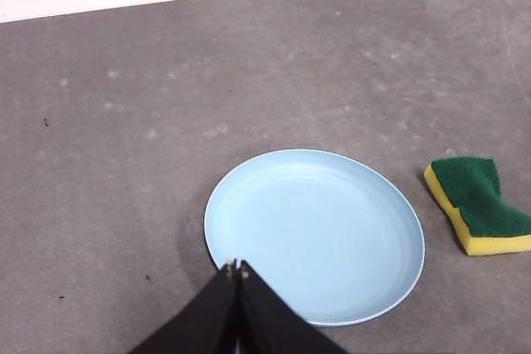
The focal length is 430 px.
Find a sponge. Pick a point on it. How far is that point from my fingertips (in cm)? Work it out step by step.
Where the fingertips would meet: at (236, 275), depth ~ 13.3 cm
Sponge: at (463, 185), depth ~ 43.9 cm
Forward = object depth - fingertip depth = 43.9 - 13.3 = 30.6 cm
Right of the fingertips ~ 23.0 cm
Down from the fingertips ~ -3.0 cm
Straight-line distance = sqrt(forward**2 + right**2 + down**2) = sqrt(30.6**2 + 23.0**2 + (-3.0)**2) = 38.4 cm
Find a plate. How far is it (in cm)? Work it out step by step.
Position in the image: (325, 229)
Opposite edges: (225, 176), (411, 288)
Size in the image = sqrt((411 - 225)**2 + (288 - 176)**2) = 217 px
Actual size ~ 20.1 cm
Distance from the camera = focal length * actual size / size in the image = 430 * 20.1 / 217 = 39.8 cm
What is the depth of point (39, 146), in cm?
50.2
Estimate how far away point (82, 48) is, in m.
0.652
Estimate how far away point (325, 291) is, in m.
0.378
